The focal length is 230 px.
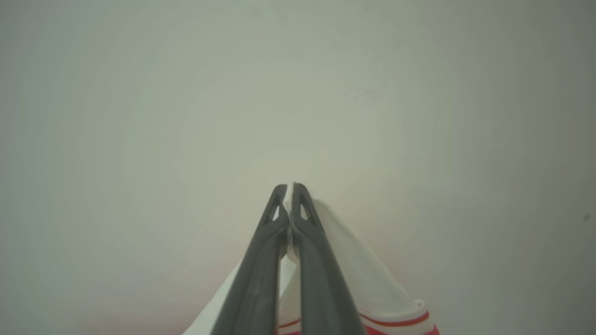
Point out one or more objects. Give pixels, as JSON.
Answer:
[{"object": "white sleeve", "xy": [354, 279]}]

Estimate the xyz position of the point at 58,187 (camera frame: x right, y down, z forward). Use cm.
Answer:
(-29.8, 0.3, 26.8)

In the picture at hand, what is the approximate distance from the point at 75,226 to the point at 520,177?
0.532 metres

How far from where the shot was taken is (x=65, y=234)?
27.9 centimetres

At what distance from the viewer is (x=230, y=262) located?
245mm

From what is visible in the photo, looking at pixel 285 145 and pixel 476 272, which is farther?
pixel 285 145

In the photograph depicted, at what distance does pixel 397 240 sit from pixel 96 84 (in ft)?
1.205

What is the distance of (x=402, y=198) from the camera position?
263 millimetres

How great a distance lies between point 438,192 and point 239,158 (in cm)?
23.4

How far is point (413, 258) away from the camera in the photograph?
213 millimetres

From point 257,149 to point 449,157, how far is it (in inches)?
8.76

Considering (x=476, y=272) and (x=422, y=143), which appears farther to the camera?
(x=422, y=143)

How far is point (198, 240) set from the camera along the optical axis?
271 millimetres

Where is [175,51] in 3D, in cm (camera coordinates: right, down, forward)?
(-13.6, -14.7, 24.4)

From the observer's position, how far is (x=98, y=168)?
0.863 ft

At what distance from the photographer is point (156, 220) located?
0.277m

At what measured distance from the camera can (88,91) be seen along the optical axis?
0.810 feet

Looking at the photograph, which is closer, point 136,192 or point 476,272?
point 476,272
